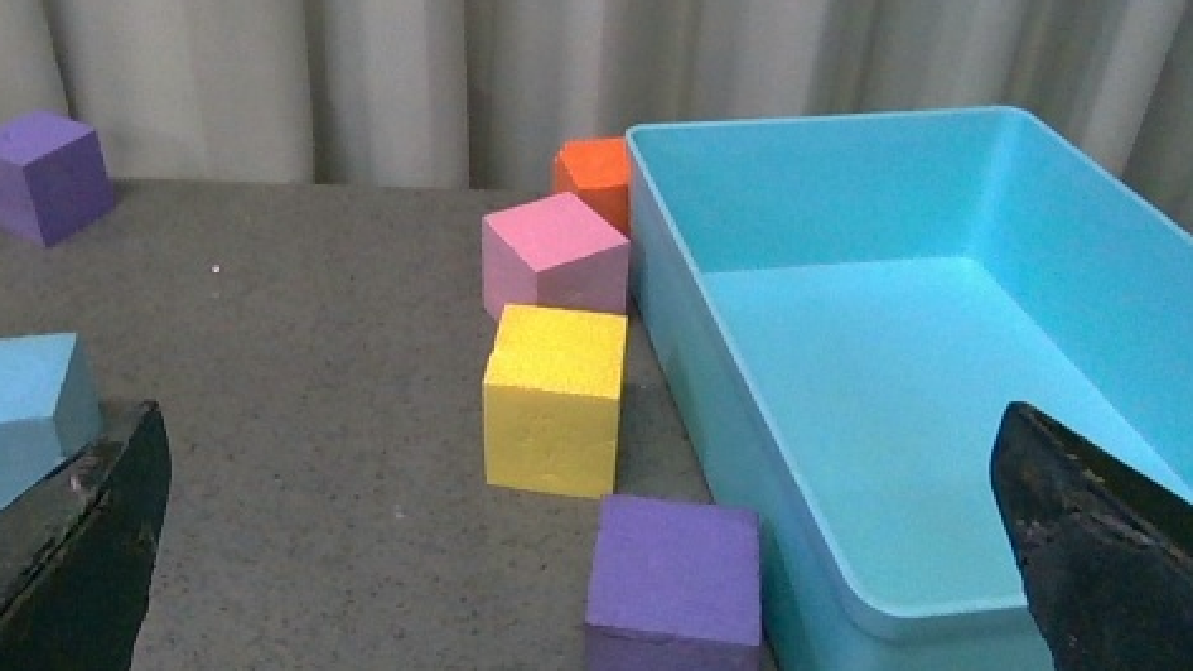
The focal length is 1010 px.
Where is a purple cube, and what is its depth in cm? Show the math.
Location: (674, 589)
Edge pixels: (586, 617), (759, 627)
Size in pixels = sqrt((759 - 586)^2 + (627 - 617)^2) = 173 px
True size: about 5.7 cm
Distance from the camera = focal length * true size / size in pixels = 1010 * 5.7 / 173 = 33.3 cm
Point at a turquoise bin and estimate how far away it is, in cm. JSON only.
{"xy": [861, 281], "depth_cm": 60.0}
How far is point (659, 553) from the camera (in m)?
0.36
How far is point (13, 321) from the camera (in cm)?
57.5
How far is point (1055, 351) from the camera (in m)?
0.54
